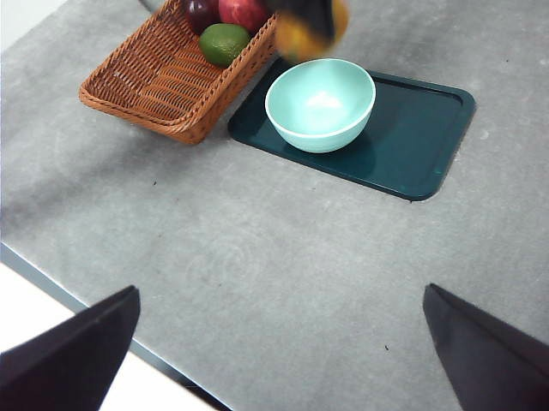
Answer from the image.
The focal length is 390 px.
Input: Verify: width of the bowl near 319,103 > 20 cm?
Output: no
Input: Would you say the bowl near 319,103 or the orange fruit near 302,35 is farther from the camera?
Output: bowl
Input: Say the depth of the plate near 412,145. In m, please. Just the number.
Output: 0.431
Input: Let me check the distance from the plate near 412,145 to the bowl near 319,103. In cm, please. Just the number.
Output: 12.2
